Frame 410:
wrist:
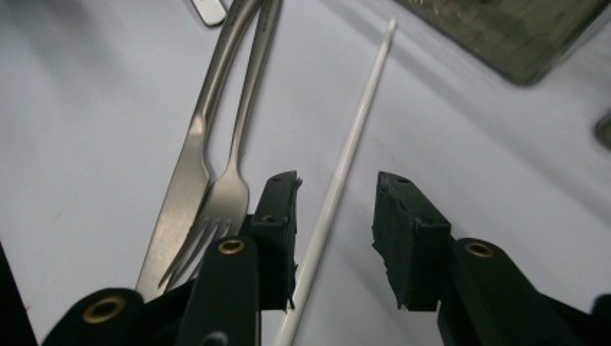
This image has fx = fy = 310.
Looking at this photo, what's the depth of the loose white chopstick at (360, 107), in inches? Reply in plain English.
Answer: By my estimate, the loose white chopstick at (360, 107) is 6.6 inches from the camera.
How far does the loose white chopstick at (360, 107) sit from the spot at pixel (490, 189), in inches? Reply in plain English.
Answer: Going straight from the spot at pixel (490, 189) to the loose white chopstick at (360, 107) covers 2.9 inches.
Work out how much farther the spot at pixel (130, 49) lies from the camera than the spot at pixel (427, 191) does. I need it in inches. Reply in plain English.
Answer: Relative to the spot at pixel (427, 191), the spot at pixel (130, 49) is further back by 2.5 inches.
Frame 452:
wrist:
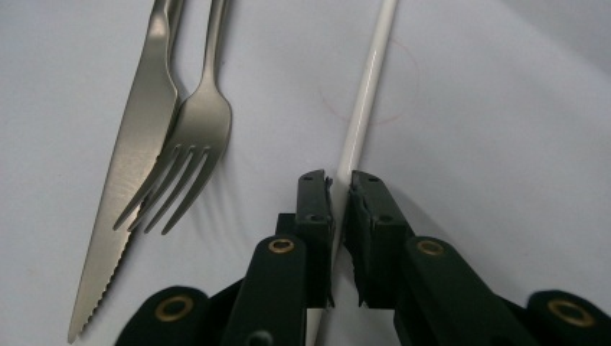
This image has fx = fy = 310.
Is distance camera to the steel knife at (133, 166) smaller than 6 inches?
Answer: Yes
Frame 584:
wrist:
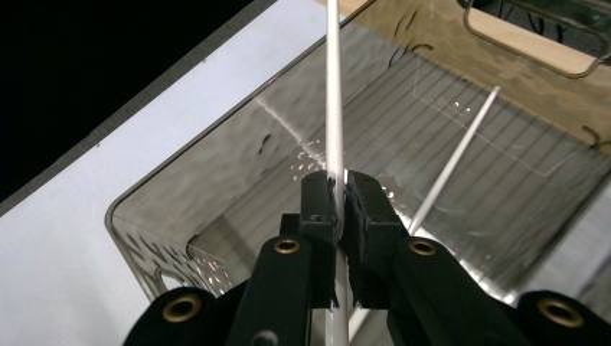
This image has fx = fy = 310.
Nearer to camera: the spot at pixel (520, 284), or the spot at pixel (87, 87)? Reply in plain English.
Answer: Looking at the spot at pixel (520, 284) and the spot at pixel (87, 87), what sits nearer the lens is the spot at pixel (520, 284).
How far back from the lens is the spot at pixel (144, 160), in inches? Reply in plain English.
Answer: The camera's distance to the spot at pixel (144, 160) comes out to 10.5 inches.
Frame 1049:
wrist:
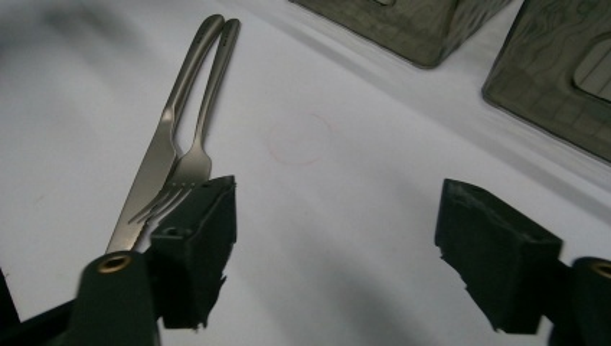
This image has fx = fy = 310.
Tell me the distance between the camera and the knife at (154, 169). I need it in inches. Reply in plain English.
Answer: The knife at (154, 169) has a depth from the camera of 7.3 inches.
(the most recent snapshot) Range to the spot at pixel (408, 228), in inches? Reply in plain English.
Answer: The distance between the lens and the spot at pixel (408, 228) is 5.9 inches.
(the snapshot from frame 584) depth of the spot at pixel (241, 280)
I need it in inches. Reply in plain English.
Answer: The spot at pixel (241, 280) has a depth from the camera of 8.2 inches.
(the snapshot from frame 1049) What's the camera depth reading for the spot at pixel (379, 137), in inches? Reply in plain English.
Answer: Looking through the camera, the spot at pixel (379, 137) is about 7.0 inches away.
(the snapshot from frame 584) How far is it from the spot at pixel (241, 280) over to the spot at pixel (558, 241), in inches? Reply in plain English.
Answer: The direct distance between the spot at pixel (241, 280) and the spot at pixel (558, 241) works out to 7.7 inches.
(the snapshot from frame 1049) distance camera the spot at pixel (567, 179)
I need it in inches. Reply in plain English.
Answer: The spot at pixel (567, 179) is at a depth of 5.9 inches.
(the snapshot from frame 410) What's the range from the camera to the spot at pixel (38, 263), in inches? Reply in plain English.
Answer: The spot at pixel (38, 263) has a depth from the camera of 6.4 inches.
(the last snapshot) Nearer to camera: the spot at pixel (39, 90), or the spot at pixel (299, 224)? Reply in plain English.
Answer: Comparing how far the spot at pixel (39, 90) and the spot at pixel (299, 224) are from the camera, the nearer is the spot at pixel (299, 224).
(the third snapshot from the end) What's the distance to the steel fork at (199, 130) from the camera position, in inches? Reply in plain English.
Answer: From the lens, the steel fork at (199, 130) is about 4.7 inches away.
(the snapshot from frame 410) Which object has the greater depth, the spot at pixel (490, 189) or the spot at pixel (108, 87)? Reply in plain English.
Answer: Between the spot at pixel (490, 189) and the spot at pixel (108, 87), the one lying at greater depth is the spot at pixel (108, 87).
